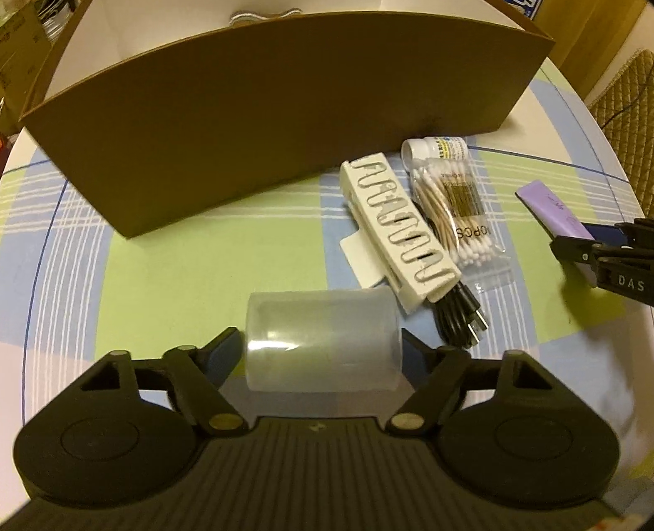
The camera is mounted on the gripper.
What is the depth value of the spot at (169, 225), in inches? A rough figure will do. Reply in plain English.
That's 7 inches.
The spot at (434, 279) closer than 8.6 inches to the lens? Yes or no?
Yes.
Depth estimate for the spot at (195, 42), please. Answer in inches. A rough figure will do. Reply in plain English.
The depth is 3 inches.
